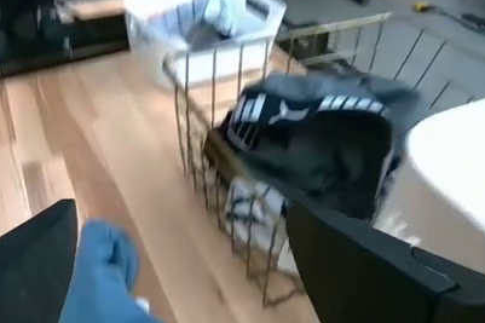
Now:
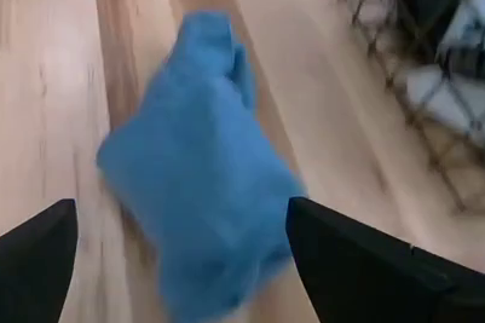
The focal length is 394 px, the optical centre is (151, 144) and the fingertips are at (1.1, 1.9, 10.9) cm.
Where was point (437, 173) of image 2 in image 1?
[253, 282]
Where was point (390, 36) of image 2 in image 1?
[218, 195]
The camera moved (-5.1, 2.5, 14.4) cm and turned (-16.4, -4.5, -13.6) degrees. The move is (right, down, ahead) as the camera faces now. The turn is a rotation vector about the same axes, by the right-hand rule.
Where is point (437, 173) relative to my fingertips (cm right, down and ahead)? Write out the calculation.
In image 1: (253, 282)
Lens distortion: small
Corrected for the turn = (253, 282) rotated by (16.4, 4.5, 13.6) degrees = (258, 189)
Disparity in x = 258 - 437 = -179 px
Pixels from centre = 258 - 151 = 107 px
Depth = (focal length · move right - pixels from centre · move ahead) / disparity = (394 · (-5.1) - 107 · 14.4) / (-179) = (-2009.4 - 1540.8) / (-179) = -3550.2 / (-179) = 19.8 cm
Right of the camera = (x - centre x) · depth / focal length = (437 - 151) · 19.8 / 394 = 14.4 cm
Down from the camera = (y - centre y) · depth / focal length = (173 - 144) · 19.8 / 394 = 1.5 cm
Offset = (right, down, depth) - fingertips = (14.4, 1.5, 19.8) - (1.1, 1.9, 10.9) = (13.3, -0.4, 8.9) cm
Between the fingers? no
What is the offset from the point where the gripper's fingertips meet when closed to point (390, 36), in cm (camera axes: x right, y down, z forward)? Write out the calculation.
In image 1: (218, 195)
Lens distortion: small
Corrected for the turn = (218, 195) rotated by (16.4, 4.5, 13.6) degrees = (249, 101)
Disparity in x = 249 - 390 = -141 px
Pixels from centre = 249 - 151 = 98 px
Depth = (focal length · move right - pixels from centre · move ahead) / disparity = (394 · (-5.1) - 98 · 14.4) / (-141) = (-2009.4 - 1411.2) / (-141) = -3420.6 / (-141) = 24.3 cm
Right of the camera = (x - centre x) · depth / focal length = (390 - 151) · 24.3 / 394 = 14.7 cm
Down from the camera = (y - centre y) · depth / focal length = (36 - 144) · 24.3 / 394 = -6.7 cm
Offset = (right, down, depth) - fingertips = (14.7, -6.7, 24.3) - (1.1, 1.9, 10.9) = (13.6, -8.6, 13.4) cm
Between the fingers? no
